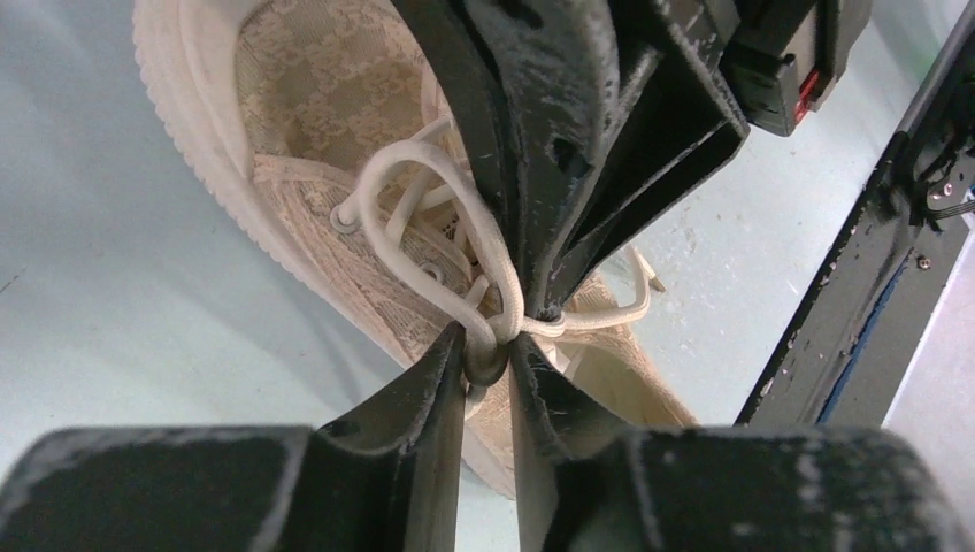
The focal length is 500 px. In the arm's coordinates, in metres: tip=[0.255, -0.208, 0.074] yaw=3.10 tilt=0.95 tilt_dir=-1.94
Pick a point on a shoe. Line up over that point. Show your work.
Shoe: pixel (296, 94)
Going straight down, the gripper lands at: (418, 318)
Error right in the image ≈ -0.050 m
Error up in the image ≈ 0.075 m
Image right, in the arm's axes = (cos(yaw), sin(yaw)) = (cos(3.10), sin(3.10)) = (-0.999, 0.042)
Image up, in the arm's axes = (-sin(yaw), cos(yaw)) = (-0.042, -0.999)
Move = error right · image right + error up · image up = -0.050 · (-0.999, 0.042) + 0.075 · (-0.042, -0.999) = (0.047, -0.077) m
New position = tip + move = (0.255, -0.208) + (0.047, -0.077) = (0.302, -0.285) m
Distance to move = √(0.047² + (-0.077)²) = 0.090 m
Lined up already (within 0.02 m)? 0.090 ≥ 0.02, so no
